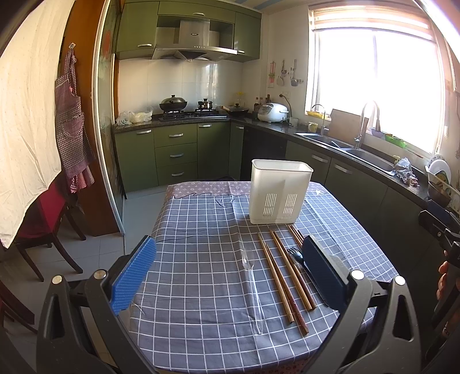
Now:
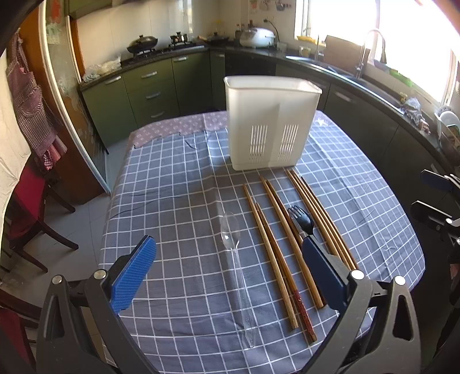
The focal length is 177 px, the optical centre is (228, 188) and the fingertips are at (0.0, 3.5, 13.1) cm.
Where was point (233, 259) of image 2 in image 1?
[249, 275]
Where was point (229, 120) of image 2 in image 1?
[252, 189]
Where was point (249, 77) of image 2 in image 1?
[268, 160]
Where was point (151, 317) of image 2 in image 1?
[185, 309]
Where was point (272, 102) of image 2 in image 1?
[281, 178]
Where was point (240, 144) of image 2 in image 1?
[258, 205]
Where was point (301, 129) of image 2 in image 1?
[298, 197]
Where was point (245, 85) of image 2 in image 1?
[265, 167]
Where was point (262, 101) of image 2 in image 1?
[274, 178]
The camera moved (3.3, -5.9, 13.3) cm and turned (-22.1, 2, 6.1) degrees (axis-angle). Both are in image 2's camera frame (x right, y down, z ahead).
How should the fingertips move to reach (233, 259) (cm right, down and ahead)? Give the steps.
Match in image 1: (249, 275)
Lens distortion: too large to triangulate
Depth ≈ 22.2 cm
Right of the camera ≈ 0.7 cm
Down from the camera ≈ 9.4 cm
From the fingertips = (right, down, depth) − fingertips = (0.7, 9.4, 22.2) − (0.0, 3.5, 13.1) = (0.7, 5.9, 9.1) cm
Between the fingers? no
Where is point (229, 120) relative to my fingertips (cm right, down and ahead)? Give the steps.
Match in image 1: (252, 189)
Lens distortion: too large to triangulate
Depth ≈ 24.9 cm
Right of the camera ≈ 0.1 cm
Down from the camera ≈ -10.1 cm
From the fingertips = (right, down, depth) − fingertips = (0.1, -10.1, 24.9) − (0.0, 3.5, 13.1) = (0.1, -13.6, 11.8) cm
Between the fingers? no
